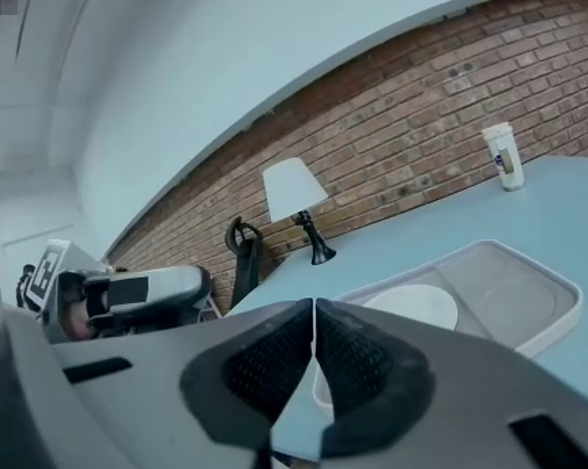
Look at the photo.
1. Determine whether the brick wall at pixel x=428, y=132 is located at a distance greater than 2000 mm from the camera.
No.
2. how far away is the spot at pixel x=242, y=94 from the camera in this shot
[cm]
78.8
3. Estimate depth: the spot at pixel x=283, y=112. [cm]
86.7
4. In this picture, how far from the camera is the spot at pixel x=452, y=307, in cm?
23.5
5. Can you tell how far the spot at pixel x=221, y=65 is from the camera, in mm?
782
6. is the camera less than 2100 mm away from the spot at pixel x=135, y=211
Yes.
